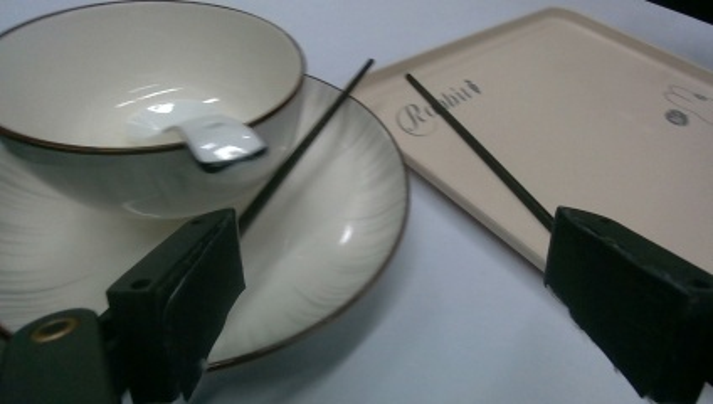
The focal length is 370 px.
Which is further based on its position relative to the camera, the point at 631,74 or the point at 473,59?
the point at 631,74

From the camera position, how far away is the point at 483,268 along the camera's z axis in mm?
191

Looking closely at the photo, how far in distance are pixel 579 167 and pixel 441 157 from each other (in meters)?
0.10

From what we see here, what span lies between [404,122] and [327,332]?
15.9 cm

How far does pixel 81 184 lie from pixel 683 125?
0.43 m

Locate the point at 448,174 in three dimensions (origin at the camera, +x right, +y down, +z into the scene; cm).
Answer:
(5.7, -1.8, 23.0)

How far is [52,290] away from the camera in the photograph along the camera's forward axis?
13.8cm

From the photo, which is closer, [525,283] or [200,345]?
[200,345]

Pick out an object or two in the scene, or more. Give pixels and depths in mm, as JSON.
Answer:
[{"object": "cream plate", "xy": [337, 228], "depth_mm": 182}, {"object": "white bowl", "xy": [153, 86], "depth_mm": 181}, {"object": "white spoon", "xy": [212, 138], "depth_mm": 97}, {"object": "beige tray", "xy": [591, 127], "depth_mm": 294}]

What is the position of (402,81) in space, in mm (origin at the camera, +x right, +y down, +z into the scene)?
(37, -97, 293)

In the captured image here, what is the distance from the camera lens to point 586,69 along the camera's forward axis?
0.36 meters

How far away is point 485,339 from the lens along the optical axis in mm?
165

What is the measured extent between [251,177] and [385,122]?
0.14 m

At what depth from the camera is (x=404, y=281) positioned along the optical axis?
0.18 m

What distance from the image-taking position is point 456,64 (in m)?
0.32

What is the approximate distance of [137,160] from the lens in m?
0.11

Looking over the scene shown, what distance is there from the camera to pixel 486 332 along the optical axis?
167mm

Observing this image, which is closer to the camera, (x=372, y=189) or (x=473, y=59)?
(x=372, y=189)
